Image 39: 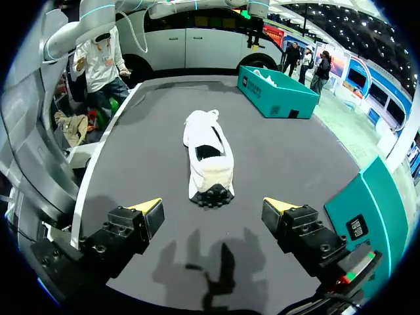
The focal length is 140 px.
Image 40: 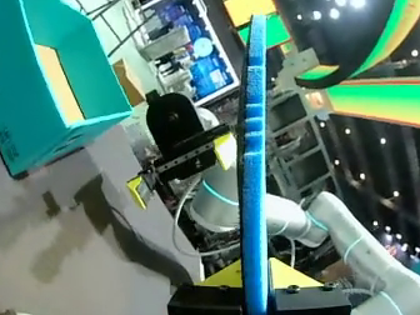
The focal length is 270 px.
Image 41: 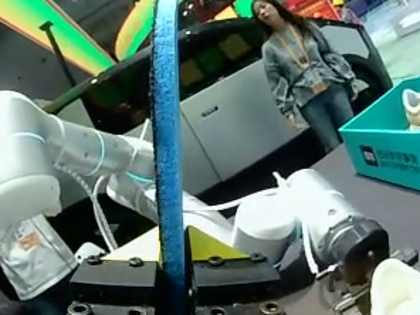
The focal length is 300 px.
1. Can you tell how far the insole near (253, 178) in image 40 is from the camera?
approximately 8.1 cm
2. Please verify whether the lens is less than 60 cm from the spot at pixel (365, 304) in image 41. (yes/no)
yes
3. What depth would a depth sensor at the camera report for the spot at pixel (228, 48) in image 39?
approximately 205.0 cm
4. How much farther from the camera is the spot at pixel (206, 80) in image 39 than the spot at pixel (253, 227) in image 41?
36.6 cm
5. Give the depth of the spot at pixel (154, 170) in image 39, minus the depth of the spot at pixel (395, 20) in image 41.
-499.6 cm
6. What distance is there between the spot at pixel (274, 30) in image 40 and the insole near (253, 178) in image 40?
approximately 738.3 cm
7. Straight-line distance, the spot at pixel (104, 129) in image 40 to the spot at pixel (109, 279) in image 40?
approximately 33.0 cm
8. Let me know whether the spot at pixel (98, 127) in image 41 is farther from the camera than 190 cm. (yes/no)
yes
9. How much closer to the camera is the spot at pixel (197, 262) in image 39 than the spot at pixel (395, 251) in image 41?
24.6 cm
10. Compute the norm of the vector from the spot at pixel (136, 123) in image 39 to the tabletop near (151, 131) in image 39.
approximately 10.0 cm
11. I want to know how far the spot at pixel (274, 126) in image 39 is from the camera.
approximately 49.3 cm
